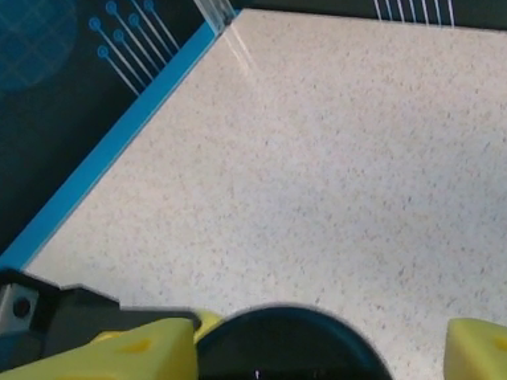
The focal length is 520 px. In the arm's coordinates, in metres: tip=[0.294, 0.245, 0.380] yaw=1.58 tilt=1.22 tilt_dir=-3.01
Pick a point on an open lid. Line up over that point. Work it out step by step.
Open lid: at (290, 354)
Going straight down, the gripper lands at: (339, 368)
Error right in the image ~ -0.009 m
Error up in the image ~ 0.003 m
Image right, in the arm's axes = (cos(yaw), sin(yaw)) = (cos(1.58), sin(1.58)) = (-0.009, 1.000)
Image up, in the arm's axes = (-sin(yaw), cos(yaw)) = (-1.000, -0.009)
Move = error right * image right + error up * image up = -0.009 * (-0.009, 1.000) + 0.003 * (-1.000, -0.009) = (-0.003, -0.009) m
New position = tip + move = (0.294, 0.245) + (-0.003, -0.009) = (0.291, 0.236) m
Length of the move = sqrt((-0.003)**2 + (-0.009)**2) = 0.009 m
Lined up before the move (within 0.02 m)? 0.009 < 0.02, so yes
